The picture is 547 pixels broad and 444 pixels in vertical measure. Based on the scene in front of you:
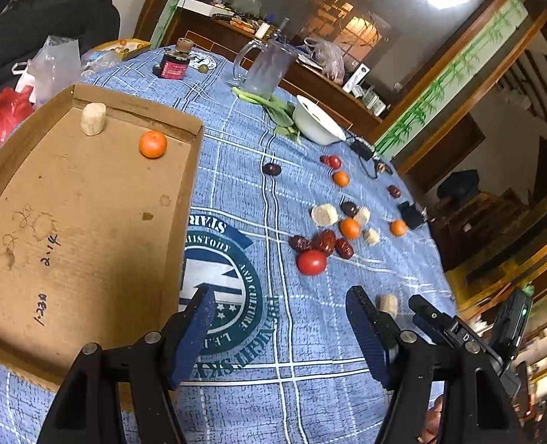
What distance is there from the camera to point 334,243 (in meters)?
0.299

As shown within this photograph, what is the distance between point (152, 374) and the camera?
5.6 centimetres

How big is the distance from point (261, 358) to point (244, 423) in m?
0.062

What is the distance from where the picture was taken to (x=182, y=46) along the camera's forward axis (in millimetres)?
323

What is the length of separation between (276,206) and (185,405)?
24.7 cm

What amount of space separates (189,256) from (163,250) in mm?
25

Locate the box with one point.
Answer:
[71, 218]

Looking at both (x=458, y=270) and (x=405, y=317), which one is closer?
(x=405, y=317)

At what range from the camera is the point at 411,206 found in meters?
0.543

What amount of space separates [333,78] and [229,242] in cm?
99.1

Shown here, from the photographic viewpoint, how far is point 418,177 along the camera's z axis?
13.585 ft

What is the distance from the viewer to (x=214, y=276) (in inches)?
8.07

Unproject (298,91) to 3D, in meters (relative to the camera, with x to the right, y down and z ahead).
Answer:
(0.108, -0.593, 0.951)

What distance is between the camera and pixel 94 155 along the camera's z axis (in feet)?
0.632

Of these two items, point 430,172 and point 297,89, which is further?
point 430,172

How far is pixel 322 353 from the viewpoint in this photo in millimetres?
206

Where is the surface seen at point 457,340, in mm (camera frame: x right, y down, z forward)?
(169, 109, 146)

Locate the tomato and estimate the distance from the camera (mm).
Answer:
(311, 262), 252 mm

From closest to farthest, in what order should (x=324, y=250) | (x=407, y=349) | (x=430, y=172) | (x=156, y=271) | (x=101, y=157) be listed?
(x=407, y=349) → (x=156, y=271) → (x=101, y=157) → (x=324, y=250) → (x=430, y=172)
